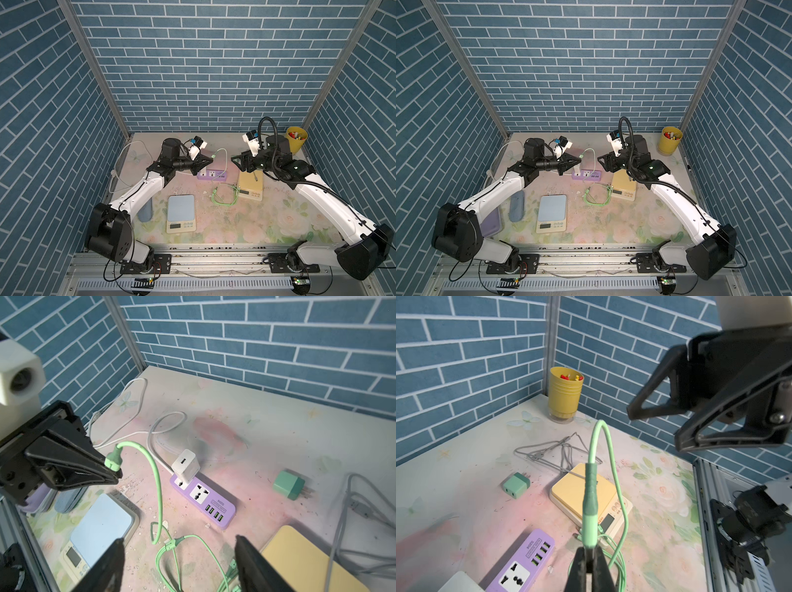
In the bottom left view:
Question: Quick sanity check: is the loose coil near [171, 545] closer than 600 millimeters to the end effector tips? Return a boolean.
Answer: true

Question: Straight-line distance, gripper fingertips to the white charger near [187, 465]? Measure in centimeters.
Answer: 26.5

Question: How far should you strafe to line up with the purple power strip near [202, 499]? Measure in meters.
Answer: right: 0.058

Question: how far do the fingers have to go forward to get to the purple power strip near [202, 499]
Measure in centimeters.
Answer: 22.1

